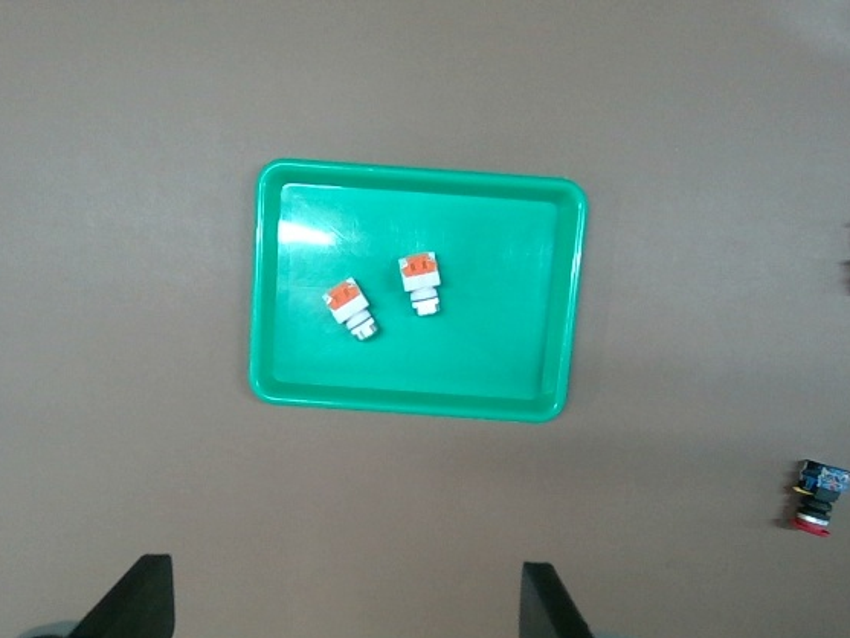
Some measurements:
**Question:** Does the green tray measure wider than 70 centimeters across?
[A] No
[B] Yes
**Answer:** A

